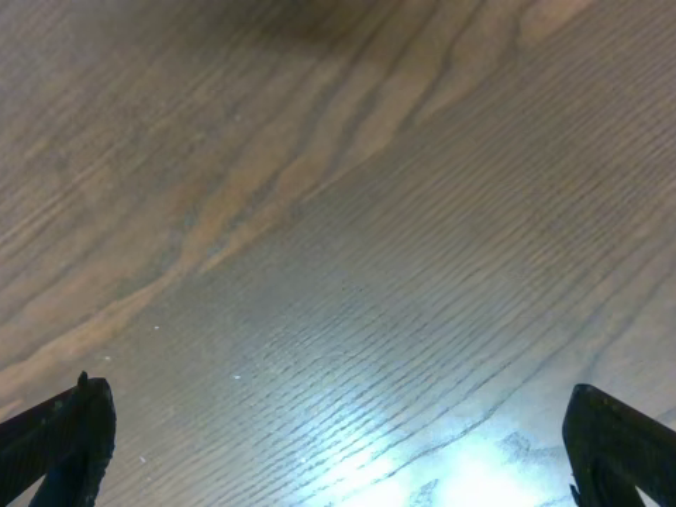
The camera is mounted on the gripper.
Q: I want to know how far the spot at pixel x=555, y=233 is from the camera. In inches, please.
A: 10.1 in.
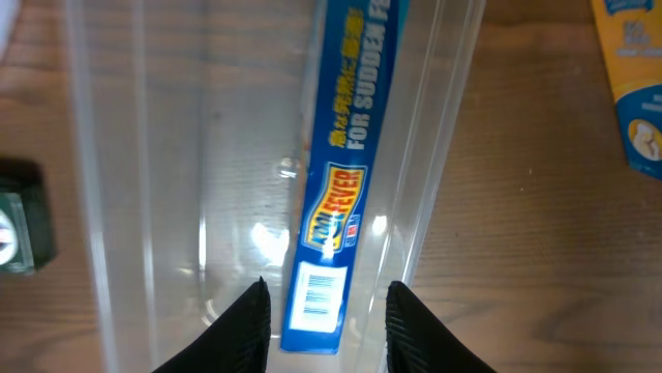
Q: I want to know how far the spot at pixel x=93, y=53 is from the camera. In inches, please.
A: 8.1 in.
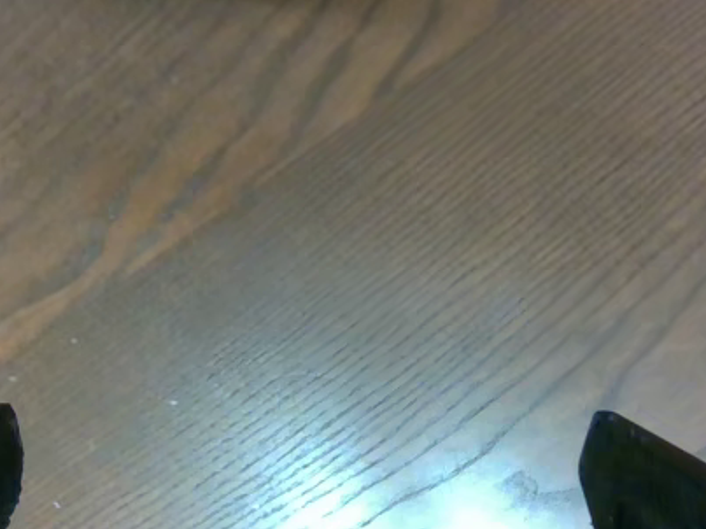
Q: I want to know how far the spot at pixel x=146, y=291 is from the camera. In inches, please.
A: 10.3 in.
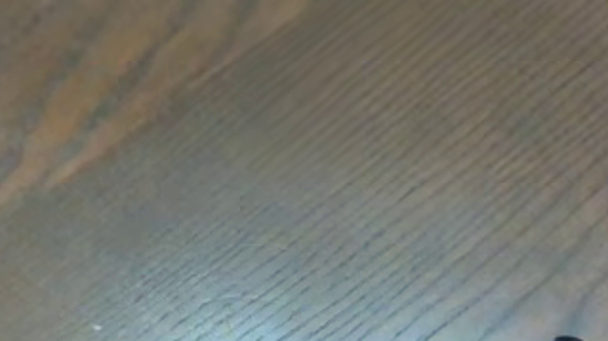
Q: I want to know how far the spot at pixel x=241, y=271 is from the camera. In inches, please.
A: 10.6 in.
